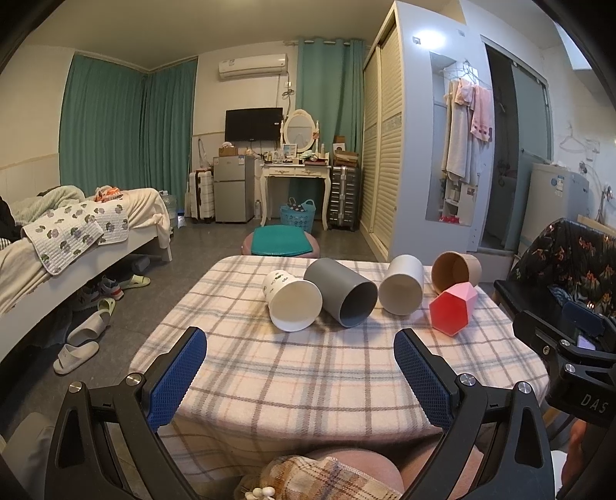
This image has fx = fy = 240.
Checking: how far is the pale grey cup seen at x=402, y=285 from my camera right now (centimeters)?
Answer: 32.0 cm
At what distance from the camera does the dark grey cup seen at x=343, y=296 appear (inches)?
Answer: 11.3 in
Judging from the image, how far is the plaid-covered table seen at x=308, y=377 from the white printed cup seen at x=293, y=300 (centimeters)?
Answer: 9.8 cm
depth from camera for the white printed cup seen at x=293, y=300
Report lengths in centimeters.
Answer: 29.3 cm
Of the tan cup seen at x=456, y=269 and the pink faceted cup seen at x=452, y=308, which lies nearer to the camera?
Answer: the pink faceted cup
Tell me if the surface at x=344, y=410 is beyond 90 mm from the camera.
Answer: yes
